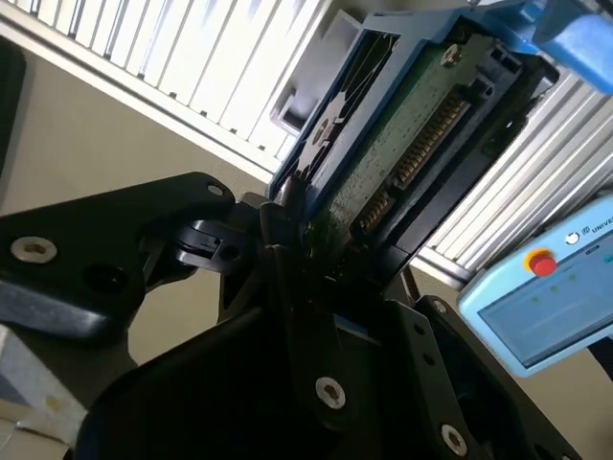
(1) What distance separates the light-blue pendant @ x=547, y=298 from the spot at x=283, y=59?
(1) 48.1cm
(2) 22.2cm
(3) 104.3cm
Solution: 1
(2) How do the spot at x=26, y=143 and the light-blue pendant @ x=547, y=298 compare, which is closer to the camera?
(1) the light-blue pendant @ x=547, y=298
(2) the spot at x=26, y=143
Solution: 1
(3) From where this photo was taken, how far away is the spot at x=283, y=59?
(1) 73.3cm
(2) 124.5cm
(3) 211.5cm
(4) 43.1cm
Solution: 4
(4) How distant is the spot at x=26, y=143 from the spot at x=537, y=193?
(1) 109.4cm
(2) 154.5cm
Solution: 2
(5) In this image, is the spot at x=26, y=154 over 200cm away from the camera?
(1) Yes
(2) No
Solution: 2
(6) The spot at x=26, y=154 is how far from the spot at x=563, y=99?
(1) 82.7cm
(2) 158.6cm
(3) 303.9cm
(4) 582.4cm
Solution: 2
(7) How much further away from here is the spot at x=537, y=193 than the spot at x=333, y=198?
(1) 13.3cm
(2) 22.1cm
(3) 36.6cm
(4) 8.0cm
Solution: 3
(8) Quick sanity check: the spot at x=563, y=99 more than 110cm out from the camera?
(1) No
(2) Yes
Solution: 1
